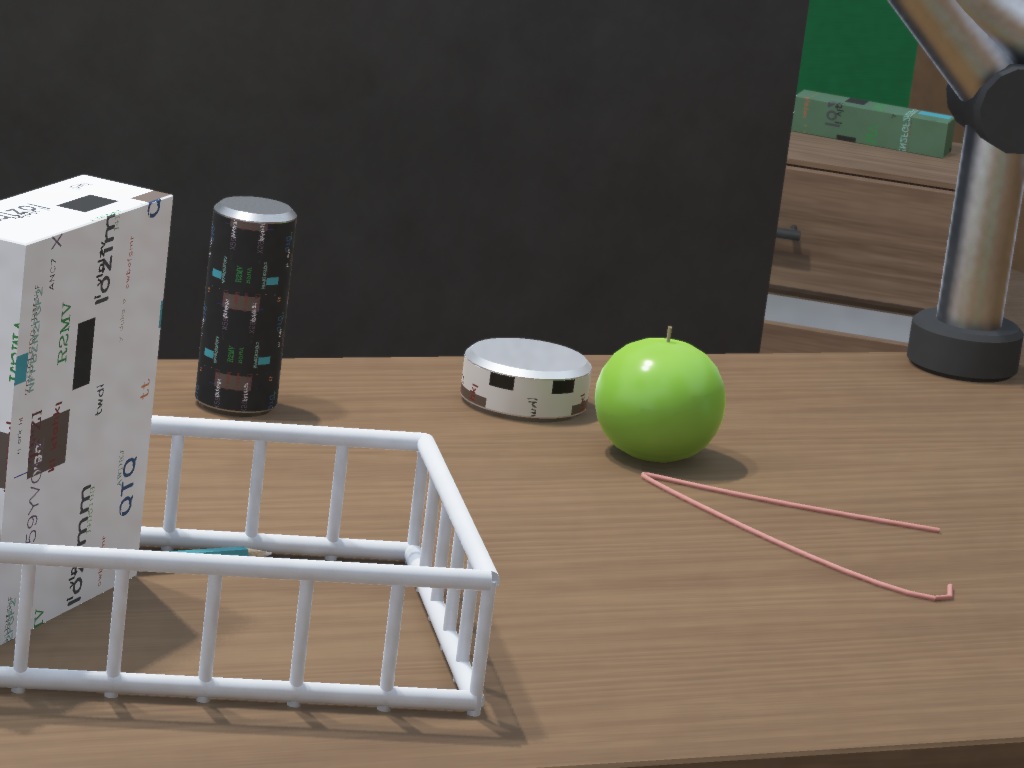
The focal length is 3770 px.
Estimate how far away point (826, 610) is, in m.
2.183
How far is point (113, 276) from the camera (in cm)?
199.5
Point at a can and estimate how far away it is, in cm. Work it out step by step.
Pixel: (526, 380)
Endpoints: (463, 372), (588, 387)
Span in the image = sqrt((588 - 463)^2 + (387 - 372)^2) = 126 px
True span ≈ 8.3 cm
Depth = focal length * true span / span in the image = 3770 * 8.3 / 126 = 248.3 cm
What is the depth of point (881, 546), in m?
2.312
